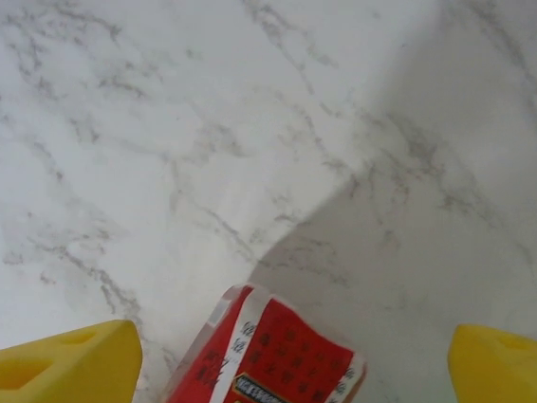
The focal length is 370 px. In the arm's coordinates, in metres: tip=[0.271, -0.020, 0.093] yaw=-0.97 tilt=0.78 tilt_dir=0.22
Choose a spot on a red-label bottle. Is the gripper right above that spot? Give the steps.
Red-label bottle: pixel (272, 384)
Spot straight below the gripper: (266, 332)
Error right in the image ≈ 0.003 m
Error up in the image ≈ -0.015 m
Image right, in the arm's axes = (cos(yaw), sin(yaw)) = (cos(-0.97), sin(-0.97)) = (0.565, -0.825)
Image up, in the arm's axes = (-sin(yaw), cos(yaw)) = (0.825, 0.565)
Move = error right × image right + error up × image up = 0.003 × (0.565, -0.825) + (-0.015) × (0.825, 0.565) = (-0.011, -0.011) m
Target = tip + move = (0.271, -0.020) + (-0.011, -0.011) = (0.260, -0.031) m
Distance to move = √((-0.011)² + (-0.011)²) = 0.016 m
Lined up (within 0.02 m)? 0.016 < 0.02, so yes
